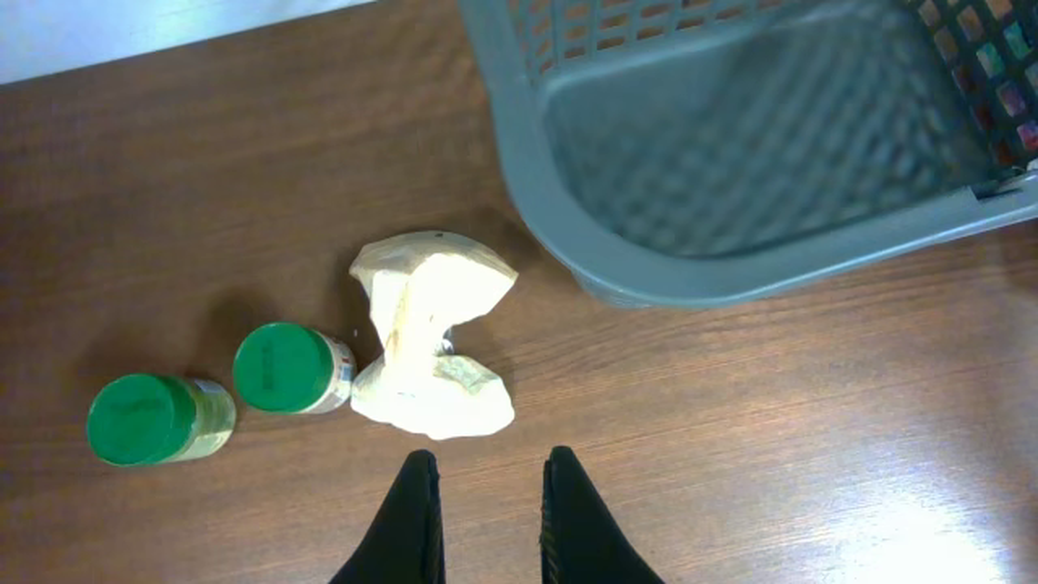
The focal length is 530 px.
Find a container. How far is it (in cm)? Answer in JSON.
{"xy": [159, 420], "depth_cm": 37.6}
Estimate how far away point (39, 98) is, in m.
0.545
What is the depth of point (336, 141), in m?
0.514
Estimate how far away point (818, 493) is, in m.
0.420
